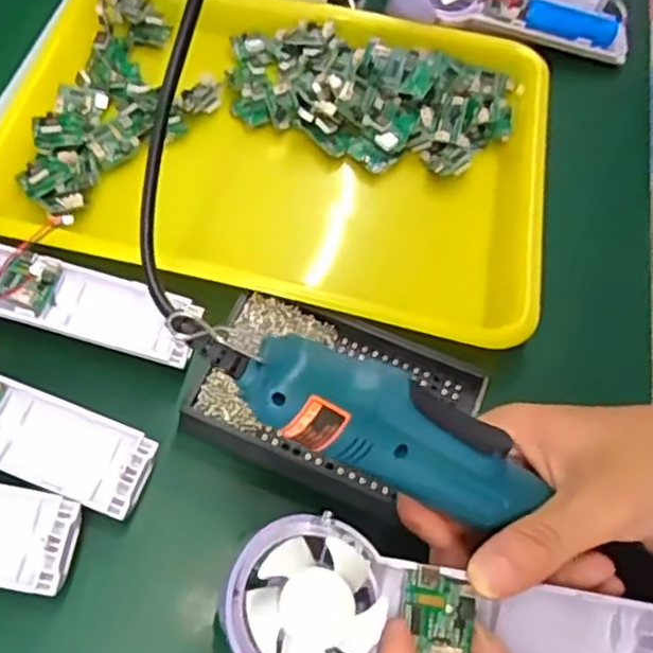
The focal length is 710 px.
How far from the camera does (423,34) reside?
513 millimetres

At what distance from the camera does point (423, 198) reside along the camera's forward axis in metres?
0.470

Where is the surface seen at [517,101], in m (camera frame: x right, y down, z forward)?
(0.128, -0.155, 0.519)

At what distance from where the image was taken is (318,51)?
49.9 centimetres

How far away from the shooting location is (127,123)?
0.444 metres

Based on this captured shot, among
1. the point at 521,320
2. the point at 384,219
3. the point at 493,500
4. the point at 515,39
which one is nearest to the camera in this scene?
the point at 493,500

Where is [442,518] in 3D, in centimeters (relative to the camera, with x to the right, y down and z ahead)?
(4.5, 7.8, 29.8)

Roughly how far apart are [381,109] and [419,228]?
9.2 cm

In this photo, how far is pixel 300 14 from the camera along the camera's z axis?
0.512 metres

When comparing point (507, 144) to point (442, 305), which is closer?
point (442, 305)

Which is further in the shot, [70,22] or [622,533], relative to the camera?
[70,22]

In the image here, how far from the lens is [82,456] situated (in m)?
0.335

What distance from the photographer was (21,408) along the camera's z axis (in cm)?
33.5

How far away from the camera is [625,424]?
305 millimetres

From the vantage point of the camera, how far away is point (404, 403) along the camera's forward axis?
0.270 m

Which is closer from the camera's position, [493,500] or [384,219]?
[493,500]

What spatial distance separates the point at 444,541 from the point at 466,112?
0.967 ft

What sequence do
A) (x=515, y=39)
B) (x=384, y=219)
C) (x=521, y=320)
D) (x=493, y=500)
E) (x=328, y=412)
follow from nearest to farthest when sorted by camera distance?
(x=328, y=412) → (x=493, y=500) → (x=521, y=320) → (x=384, y=219) → (x=515, y=39)

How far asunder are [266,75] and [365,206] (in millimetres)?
119

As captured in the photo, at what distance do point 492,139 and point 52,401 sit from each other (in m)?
0.330

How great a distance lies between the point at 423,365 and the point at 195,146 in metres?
0.209

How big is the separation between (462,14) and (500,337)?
257 millimetres

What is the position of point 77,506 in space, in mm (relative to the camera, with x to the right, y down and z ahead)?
(-114, 82, 311)
